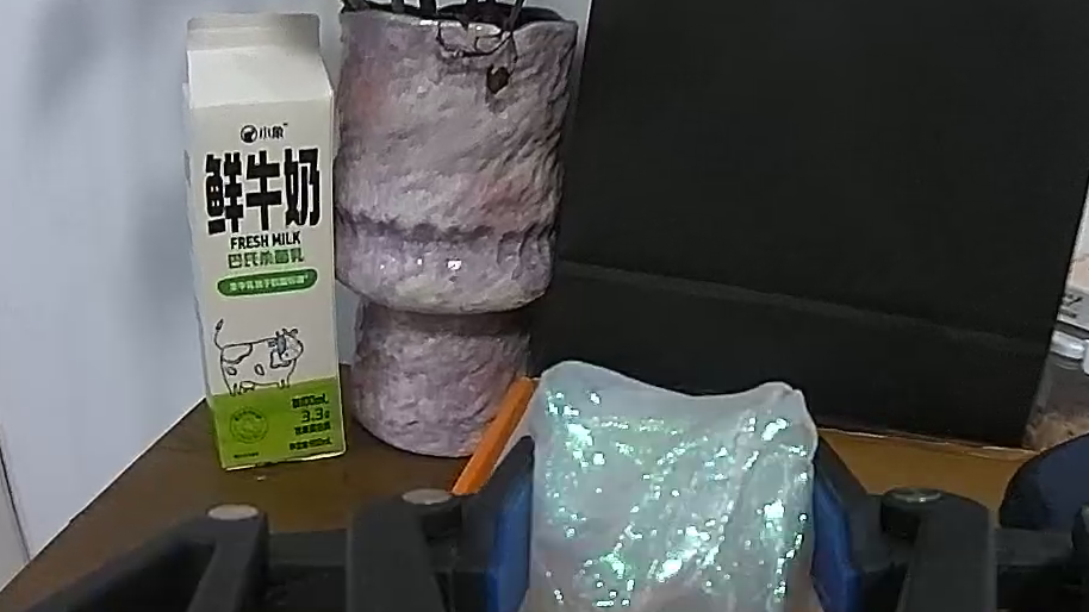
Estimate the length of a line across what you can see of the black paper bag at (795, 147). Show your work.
Actual span ≈ 24.8 cm
Opposite edges: (576, 110), (1084, 198)
Span in pixels = √((1084 − 576)² + (198 − 110)²) = 516 px
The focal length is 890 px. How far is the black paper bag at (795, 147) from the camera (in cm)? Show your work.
Depth = focal length × actual span ÷ span in pixels = 890 × 24.8 ÷ 516 = 42.8 cm
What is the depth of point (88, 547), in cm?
34.1
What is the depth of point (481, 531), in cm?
10.5
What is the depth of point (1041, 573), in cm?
9.6
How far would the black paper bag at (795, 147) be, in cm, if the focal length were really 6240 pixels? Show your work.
Depth = focal length × actual span ÷ span in pixels = 6240 × 24.8 ÷ 516 = 299.9 cm
